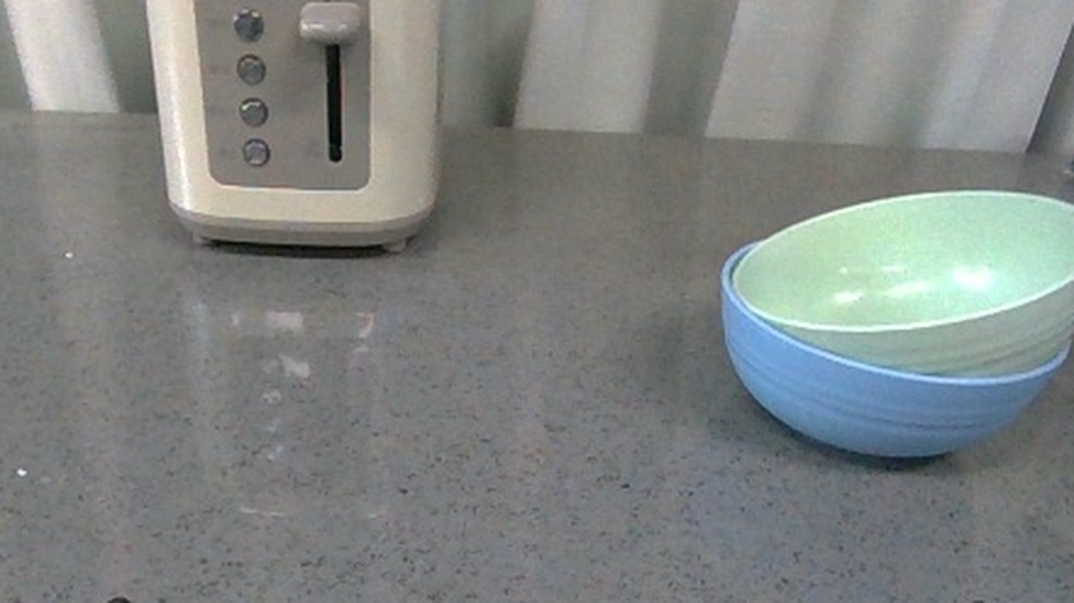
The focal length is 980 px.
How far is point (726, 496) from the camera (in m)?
0.371
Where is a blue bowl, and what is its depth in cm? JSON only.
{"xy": [845, 404], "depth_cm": 36.2}
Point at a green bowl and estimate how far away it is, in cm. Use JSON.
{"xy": [965, 281], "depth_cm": 42.7}
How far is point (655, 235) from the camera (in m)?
0.600
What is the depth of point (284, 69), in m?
0.482
